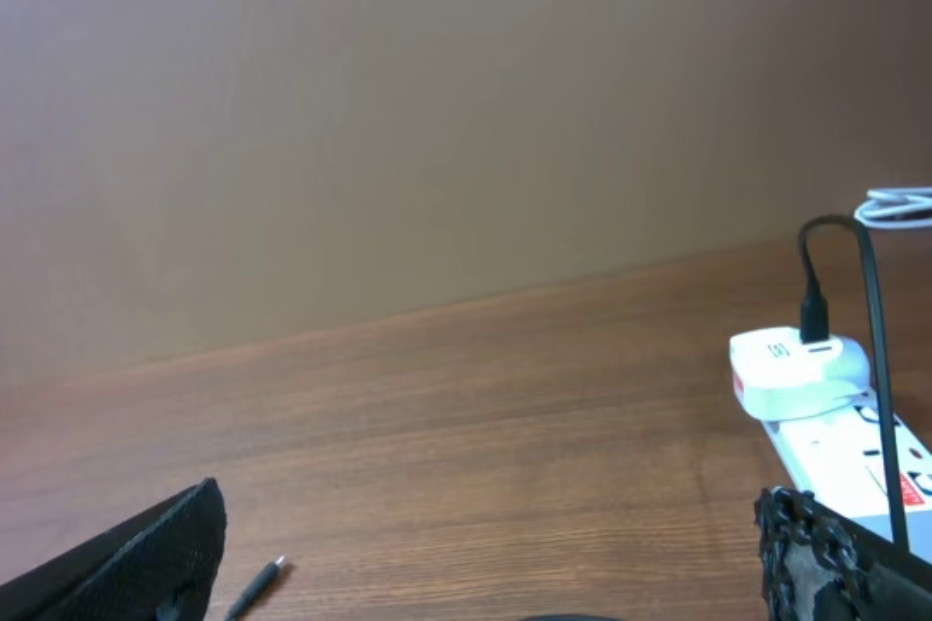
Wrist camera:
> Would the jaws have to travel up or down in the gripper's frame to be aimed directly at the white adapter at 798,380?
Down.
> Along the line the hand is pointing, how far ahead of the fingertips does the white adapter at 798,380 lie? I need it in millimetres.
196 millimetres.
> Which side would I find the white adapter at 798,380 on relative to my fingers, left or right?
Right.
